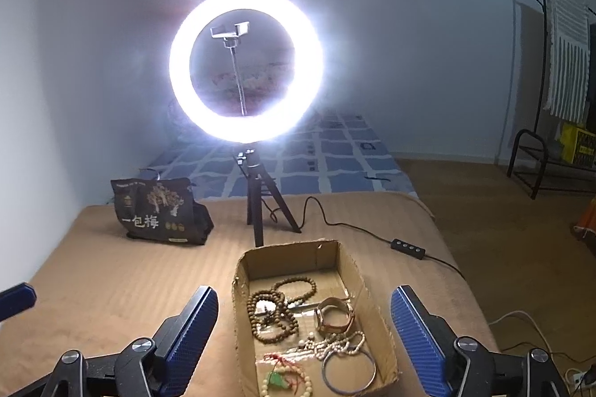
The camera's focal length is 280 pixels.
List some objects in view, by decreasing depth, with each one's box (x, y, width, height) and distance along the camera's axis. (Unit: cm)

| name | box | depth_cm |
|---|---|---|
| black snack bag | [111, 178, 102, 67] | 52.9 |
| brown bead bracelet | [247, 290, 51, 54] | 39.0 |

